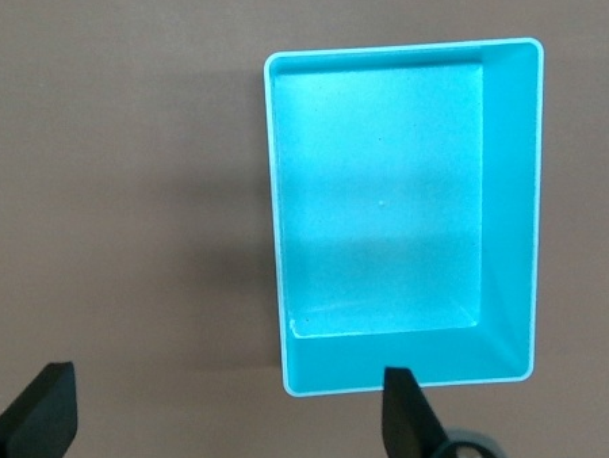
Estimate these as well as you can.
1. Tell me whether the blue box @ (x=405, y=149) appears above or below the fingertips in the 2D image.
Above
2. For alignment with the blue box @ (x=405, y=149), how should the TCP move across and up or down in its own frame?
Right: 16.0cm / up: 5.5cm
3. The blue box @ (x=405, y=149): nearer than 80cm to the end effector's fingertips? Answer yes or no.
Yes
